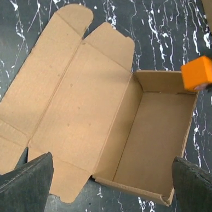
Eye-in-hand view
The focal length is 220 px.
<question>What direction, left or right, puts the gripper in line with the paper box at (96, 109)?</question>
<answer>Left</answer>
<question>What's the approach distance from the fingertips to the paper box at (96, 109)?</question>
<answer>5.9 in</answer>
